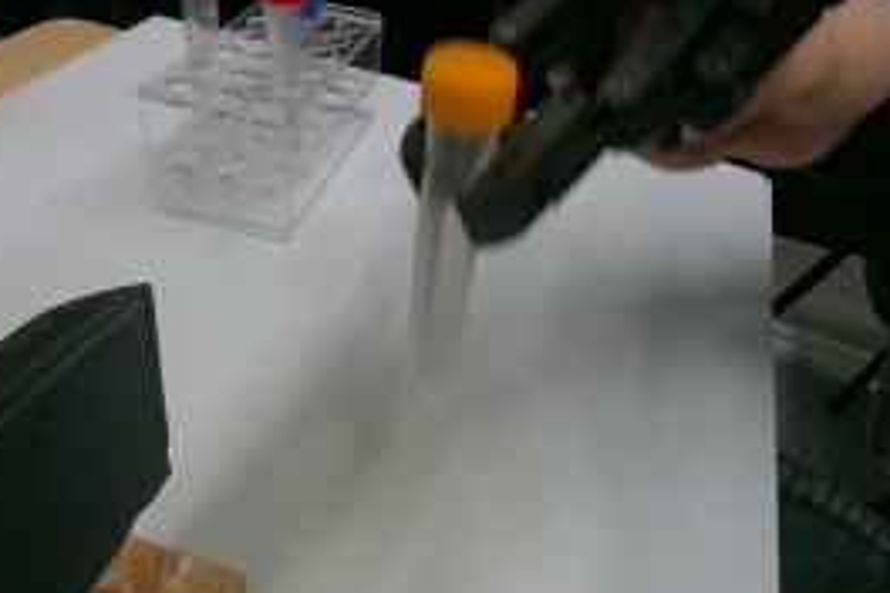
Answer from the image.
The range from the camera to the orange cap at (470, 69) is 15.8 cm.
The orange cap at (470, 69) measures 2.1 cm across.
